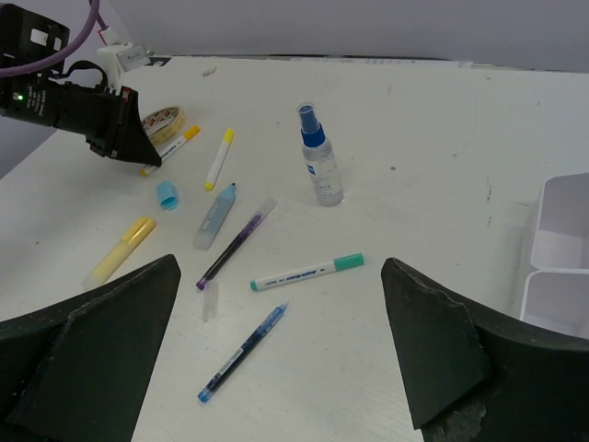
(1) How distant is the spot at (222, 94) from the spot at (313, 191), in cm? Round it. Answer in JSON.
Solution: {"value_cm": 32}
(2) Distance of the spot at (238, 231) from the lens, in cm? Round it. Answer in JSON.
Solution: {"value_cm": 45}
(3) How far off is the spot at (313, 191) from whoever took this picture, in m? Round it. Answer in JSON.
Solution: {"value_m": 0.45}
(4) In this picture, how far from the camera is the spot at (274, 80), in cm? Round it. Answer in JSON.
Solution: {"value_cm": 64}
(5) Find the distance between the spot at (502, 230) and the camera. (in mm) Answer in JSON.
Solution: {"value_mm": 355}
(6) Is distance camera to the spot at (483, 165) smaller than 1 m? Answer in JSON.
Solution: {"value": true}
